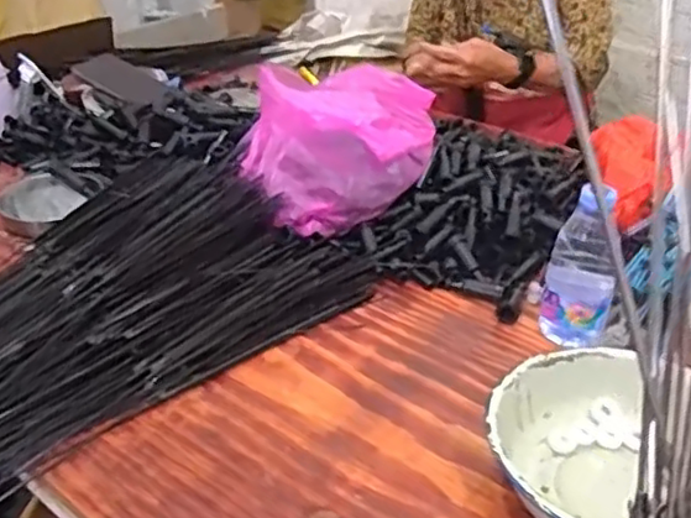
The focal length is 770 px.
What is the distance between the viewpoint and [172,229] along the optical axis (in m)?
0.825

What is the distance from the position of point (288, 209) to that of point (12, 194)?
1.236 feet

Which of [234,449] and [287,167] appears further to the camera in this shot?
[287,167]

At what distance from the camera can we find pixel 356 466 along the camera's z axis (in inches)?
24.97

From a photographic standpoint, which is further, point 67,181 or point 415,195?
point 67,181

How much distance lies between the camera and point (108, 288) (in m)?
0.751

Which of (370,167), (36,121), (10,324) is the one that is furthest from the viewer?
(36,121)

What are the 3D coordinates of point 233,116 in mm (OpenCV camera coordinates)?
(-160, -202, 1093)

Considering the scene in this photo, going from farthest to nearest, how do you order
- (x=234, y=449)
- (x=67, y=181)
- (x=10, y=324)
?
1. (x=67, y=181)
2. (x=10, y=324)
3. (x=234, y=449)

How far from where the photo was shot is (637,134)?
1050mm

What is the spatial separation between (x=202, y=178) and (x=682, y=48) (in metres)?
1.333

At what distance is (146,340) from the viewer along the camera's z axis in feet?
2.380

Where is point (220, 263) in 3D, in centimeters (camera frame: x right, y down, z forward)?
(-13.2, 0.5, 81.2)

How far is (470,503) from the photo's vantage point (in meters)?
0.602

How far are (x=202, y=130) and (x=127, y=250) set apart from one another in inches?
11.85

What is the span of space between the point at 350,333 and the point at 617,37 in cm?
136.9

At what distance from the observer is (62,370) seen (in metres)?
0.680

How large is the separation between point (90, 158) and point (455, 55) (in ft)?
2.035

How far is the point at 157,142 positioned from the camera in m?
1.031

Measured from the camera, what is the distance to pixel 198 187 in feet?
2.972

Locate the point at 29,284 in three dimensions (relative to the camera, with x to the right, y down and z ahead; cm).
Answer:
(-32.7, 2.7, 78.9)

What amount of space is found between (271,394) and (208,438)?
0.074 metres

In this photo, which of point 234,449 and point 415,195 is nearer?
point 234,449
